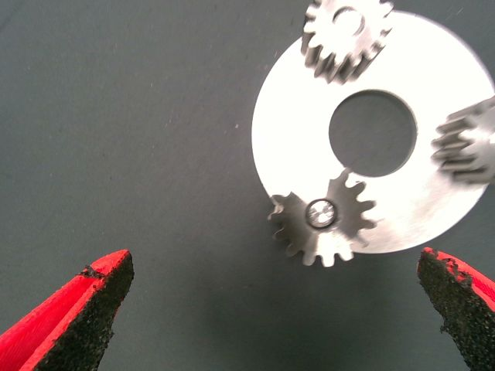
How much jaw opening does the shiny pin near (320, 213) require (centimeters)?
1.6 cm.

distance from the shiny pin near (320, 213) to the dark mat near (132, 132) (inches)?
5.1 in.

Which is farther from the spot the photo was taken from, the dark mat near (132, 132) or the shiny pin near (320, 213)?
The dark mat.

